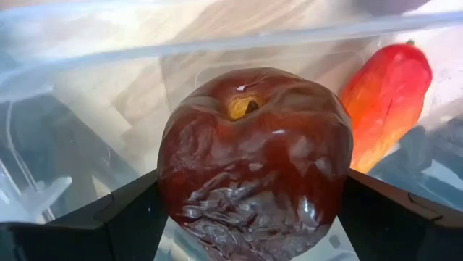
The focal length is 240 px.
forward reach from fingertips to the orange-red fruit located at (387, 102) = 7.8 centimetres
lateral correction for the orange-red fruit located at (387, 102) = right
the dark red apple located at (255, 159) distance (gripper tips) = 4.0 centimetres
